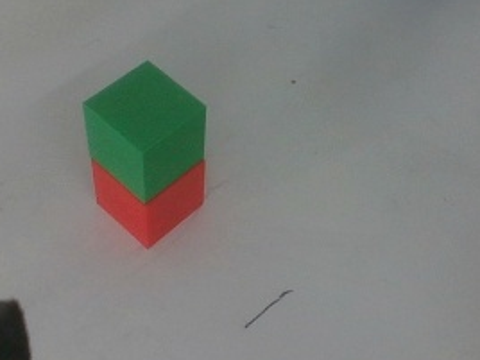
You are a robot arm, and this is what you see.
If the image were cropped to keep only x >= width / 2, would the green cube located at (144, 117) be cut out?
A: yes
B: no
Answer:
A
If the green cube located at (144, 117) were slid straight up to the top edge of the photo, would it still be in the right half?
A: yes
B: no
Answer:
B
